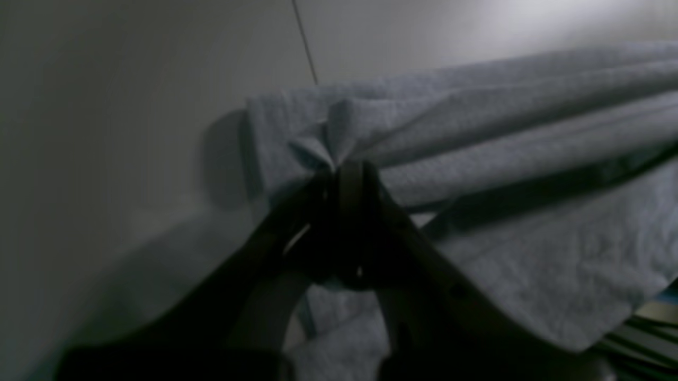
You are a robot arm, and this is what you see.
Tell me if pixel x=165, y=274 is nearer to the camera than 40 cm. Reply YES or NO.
YES
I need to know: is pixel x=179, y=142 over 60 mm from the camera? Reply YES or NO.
YES
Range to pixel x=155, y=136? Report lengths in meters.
0.145 m
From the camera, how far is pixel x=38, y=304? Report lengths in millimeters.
140 mm
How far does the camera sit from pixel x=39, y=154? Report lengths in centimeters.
13.6 cm
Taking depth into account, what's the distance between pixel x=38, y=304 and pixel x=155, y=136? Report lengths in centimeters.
10.2 cm
